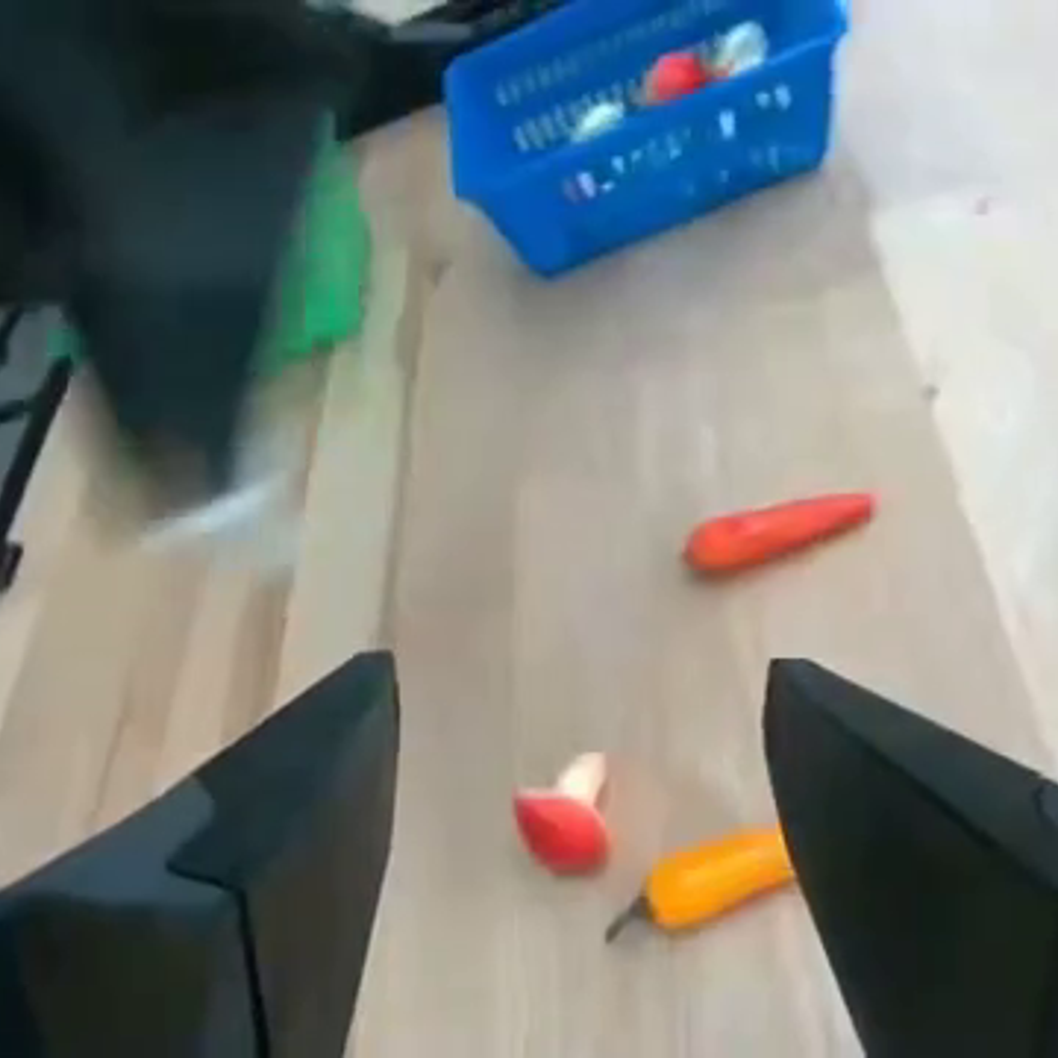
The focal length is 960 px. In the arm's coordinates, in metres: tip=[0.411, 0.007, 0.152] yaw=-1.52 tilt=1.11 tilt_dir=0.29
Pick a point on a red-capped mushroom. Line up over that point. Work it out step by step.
Red-capped mushroom: pixel (556, 812)
Going straight down, the gripper lands at: (826, 1009)
Offset right in the picture ≈ -0.055 m
Offset up in the picture ≈ 0.048 m
Picture right, in the arm's axes = (cos(yaw), sin(yaw)) = (cos(-1.52), sin(-1.52)) = (0.051, -0.999)
Picture up, in the arm's axes = (-sin(yaw), cos(yaw)) = (0.999, 0.051)
Move = offset right * picture right + offset up * picture up = -0.055 * (0.051, -0.999) + 0.048 * (0.999, 0.051) = (0.045, 0.057) m
Target = tip + move = (0.411, 0.007) + (0.045, 0.057) = (0.456, 0.064) m
Distance to move = sqrt(0.045^2 + 0.057^2) = 0.073 m
Lined up before the move (within 0.02 m)? 0.073 >= 0.02, so no
